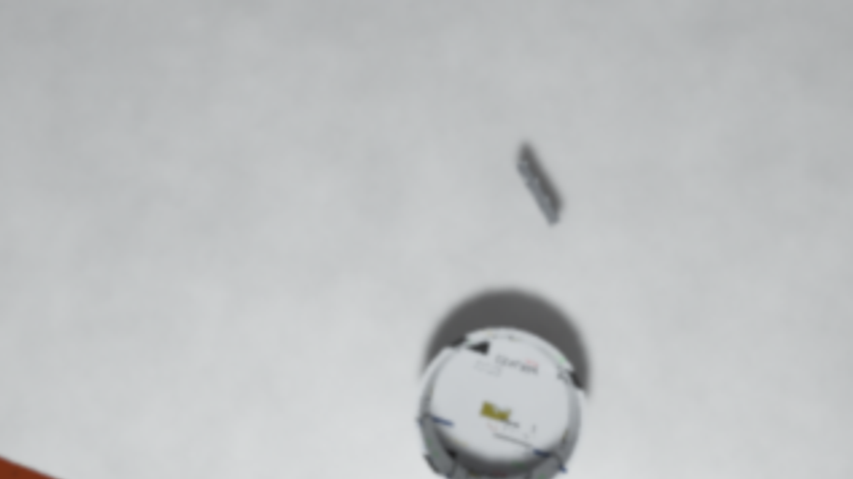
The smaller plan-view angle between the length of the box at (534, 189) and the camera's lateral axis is 60°.
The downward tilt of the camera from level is 85°.
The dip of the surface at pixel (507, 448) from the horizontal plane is 0°.
